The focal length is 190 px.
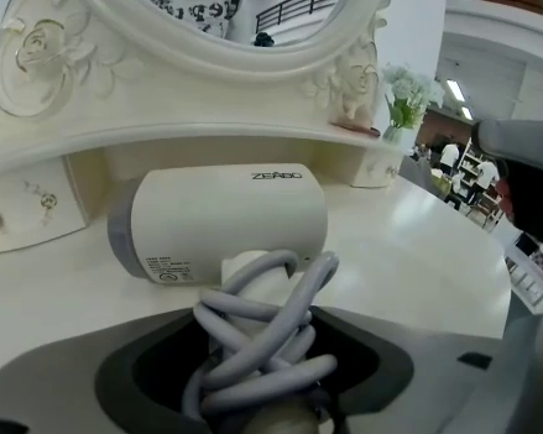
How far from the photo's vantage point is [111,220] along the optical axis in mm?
85

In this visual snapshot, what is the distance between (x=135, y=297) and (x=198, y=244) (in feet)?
0.244

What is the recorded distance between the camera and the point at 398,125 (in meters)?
0.405

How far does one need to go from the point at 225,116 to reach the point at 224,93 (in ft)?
0.110

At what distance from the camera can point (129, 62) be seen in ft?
0.471

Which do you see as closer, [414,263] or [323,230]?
[323,230]

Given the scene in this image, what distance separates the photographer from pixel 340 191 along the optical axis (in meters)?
0.306

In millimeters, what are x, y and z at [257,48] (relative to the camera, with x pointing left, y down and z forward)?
(15, -230, 204)

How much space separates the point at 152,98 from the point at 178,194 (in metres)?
0.193

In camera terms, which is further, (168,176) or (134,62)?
(134,62)

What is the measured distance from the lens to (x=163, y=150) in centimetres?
22.4

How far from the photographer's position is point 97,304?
0.303 feet

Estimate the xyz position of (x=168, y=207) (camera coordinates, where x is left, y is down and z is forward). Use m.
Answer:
(0.052, -0.005, 0.087)

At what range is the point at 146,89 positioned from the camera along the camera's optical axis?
17.4cm

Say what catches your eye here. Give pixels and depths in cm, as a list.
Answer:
- barrel [223, 221]: 9.0 cm

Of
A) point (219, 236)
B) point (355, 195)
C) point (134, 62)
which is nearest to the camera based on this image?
point (219, 236)

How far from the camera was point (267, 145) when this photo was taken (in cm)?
29.4

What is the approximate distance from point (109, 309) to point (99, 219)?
0.394 ft
